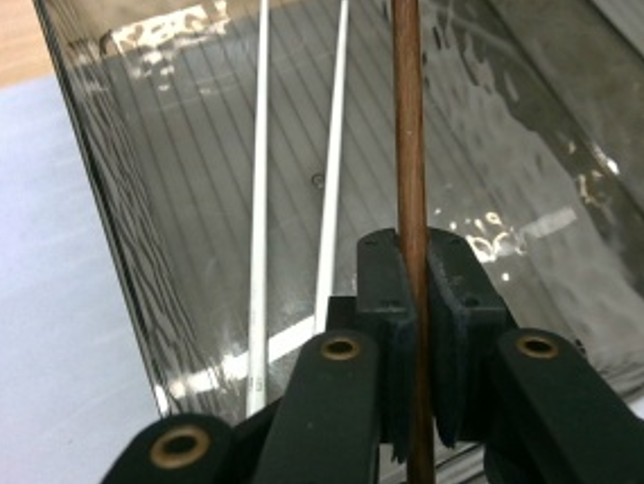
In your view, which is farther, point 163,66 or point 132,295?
point 163,66

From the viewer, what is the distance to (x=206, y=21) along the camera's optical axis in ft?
0.89

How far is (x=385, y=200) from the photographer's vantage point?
230mm

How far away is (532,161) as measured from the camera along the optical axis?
19.0 cm

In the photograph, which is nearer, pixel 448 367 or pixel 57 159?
pixel 448 367

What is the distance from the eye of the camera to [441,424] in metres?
0.09

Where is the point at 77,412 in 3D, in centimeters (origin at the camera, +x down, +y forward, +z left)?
(6.6, 20.0, 9.4)

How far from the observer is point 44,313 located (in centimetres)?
21.5

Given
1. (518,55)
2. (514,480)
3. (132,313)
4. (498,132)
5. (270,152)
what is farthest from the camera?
(270,152)

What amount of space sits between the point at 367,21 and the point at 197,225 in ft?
0.48

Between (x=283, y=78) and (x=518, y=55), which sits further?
(x=283, y=78)

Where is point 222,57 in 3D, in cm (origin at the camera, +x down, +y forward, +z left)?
(-9.7, 26.1, 5.1)

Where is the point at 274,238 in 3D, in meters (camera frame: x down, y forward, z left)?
(-0.002, 0.223, 0.021)

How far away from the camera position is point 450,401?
0.08 m

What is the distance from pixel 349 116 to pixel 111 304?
140 mm

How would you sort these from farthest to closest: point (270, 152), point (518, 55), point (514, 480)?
1. point (270, 152)
2. point (518, 55)
3. point (514, 480)

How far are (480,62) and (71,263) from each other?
195 mm

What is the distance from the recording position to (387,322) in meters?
0.08

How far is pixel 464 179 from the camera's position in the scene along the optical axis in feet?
0.77

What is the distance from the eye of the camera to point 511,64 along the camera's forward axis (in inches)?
7.09

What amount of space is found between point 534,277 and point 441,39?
0.12 m

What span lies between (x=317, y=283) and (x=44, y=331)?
114 mm

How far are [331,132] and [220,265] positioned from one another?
84 millimetres
